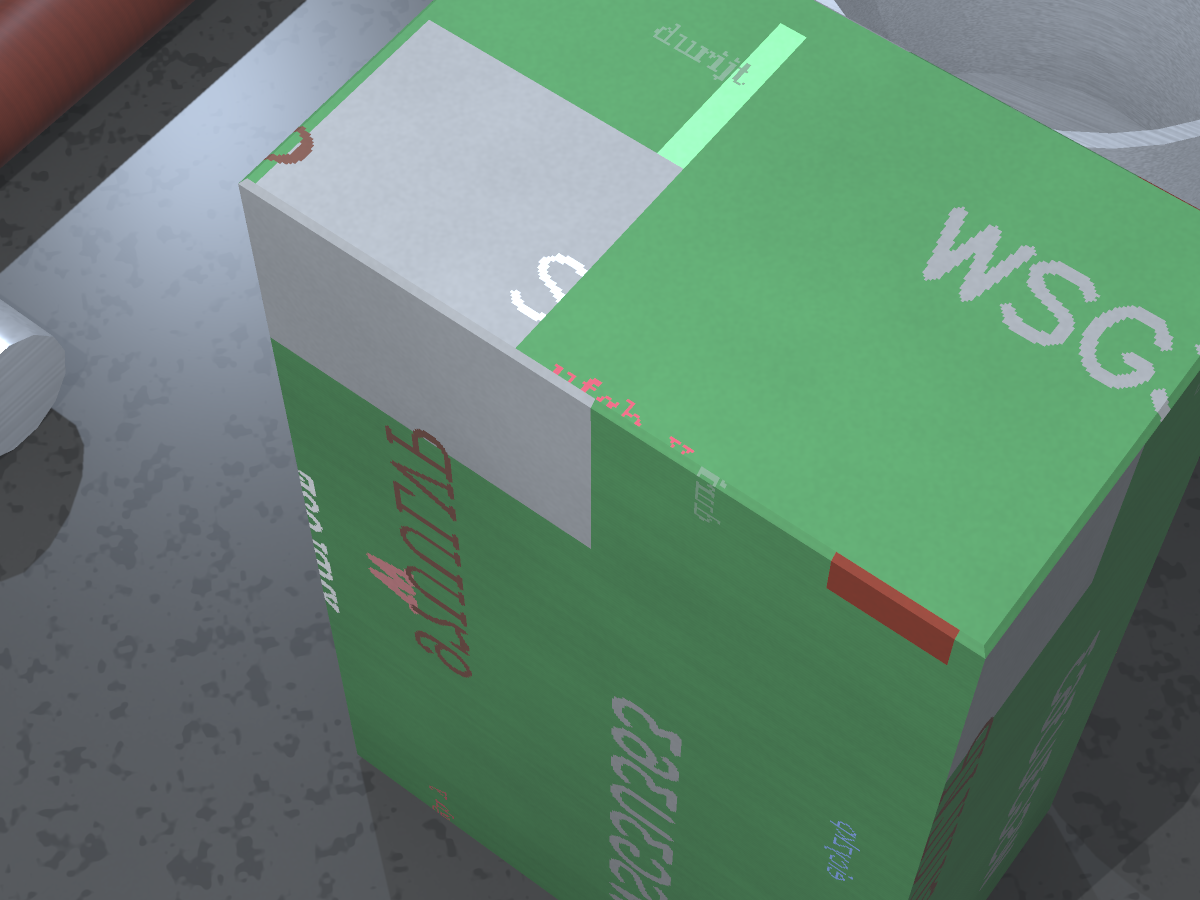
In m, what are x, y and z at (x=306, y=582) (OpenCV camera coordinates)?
(-0.052, 0.024, 0.412)

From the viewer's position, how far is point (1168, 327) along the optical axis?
25.0 centimetres

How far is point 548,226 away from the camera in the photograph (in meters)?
0.257

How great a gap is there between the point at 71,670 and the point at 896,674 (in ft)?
0.660

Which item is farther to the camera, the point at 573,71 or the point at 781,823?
the point at 781,823

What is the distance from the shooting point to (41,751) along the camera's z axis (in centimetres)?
39.4

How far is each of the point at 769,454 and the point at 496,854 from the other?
0.161 m

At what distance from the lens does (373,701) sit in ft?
1.203

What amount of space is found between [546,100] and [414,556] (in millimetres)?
72

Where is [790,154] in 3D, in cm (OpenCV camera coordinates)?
(2.2, -3.4, 26.3)

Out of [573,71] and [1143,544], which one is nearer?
[573,71]

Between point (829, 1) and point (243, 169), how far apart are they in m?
0.144

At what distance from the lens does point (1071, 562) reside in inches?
9.64

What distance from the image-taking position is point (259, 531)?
417 mm

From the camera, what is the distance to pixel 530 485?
269mm

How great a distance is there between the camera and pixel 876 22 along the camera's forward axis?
0.447 m

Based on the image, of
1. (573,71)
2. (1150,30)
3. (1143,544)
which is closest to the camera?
(573,71)

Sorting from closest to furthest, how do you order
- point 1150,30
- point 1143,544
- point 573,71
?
point 573,71 → point 1143,544 → point 1150,30

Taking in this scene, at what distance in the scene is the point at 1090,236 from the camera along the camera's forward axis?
0.257 meters

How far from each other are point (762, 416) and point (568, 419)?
22mm

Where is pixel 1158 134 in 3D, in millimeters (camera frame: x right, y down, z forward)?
(85, -48, 353)

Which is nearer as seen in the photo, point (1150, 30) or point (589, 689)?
point (589, 689)

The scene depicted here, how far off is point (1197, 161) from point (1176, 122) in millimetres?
98
